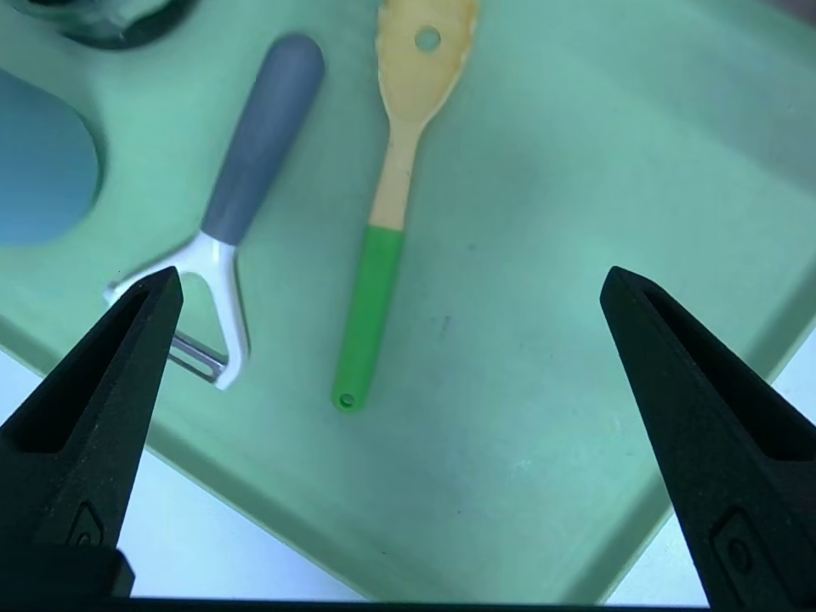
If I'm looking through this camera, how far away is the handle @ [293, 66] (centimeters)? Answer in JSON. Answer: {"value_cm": 21.0}
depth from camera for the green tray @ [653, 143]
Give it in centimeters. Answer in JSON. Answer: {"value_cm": 21.7}
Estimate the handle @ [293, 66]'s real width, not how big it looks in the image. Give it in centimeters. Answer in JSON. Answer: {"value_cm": 2.2}
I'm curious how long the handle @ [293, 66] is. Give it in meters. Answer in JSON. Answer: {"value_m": 0.085}
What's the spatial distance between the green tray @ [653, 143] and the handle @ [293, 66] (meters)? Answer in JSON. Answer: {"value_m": 0.144}
